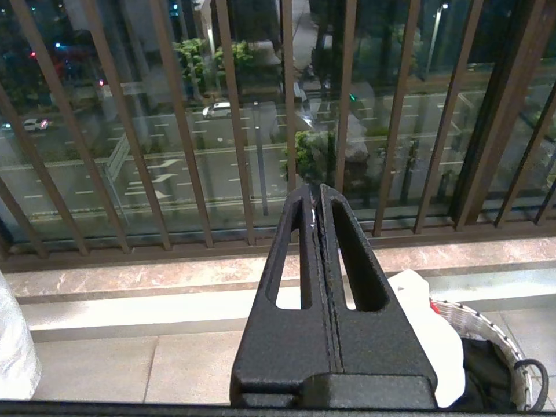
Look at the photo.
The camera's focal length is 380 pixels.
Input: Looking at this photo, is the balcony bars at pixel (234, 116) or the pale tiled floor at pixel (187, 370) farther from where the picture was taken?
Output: the pale tiled floor
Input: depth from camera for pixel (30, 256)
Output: ~117.3 centimetres
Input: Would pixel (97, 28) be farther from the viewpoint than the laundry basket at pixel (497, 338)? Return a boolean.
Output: false
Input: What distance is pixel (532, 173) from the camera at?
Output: ~107.4 centimetres
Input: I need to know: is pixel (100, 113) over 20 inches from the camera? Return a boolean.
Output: true
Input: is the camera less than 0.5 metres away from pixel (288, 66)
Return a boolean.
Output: false
